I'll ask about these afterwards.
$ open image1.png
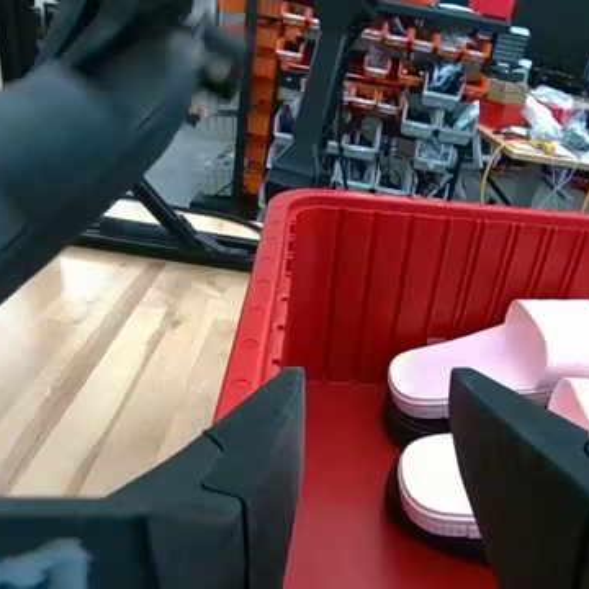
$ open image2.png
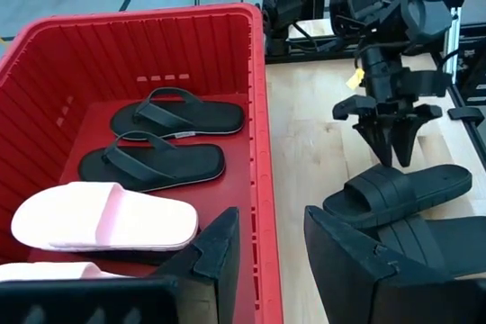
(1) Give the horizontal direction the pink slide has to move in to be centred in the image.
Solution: right
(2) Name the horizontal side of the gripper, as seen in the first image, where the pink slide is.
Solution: right
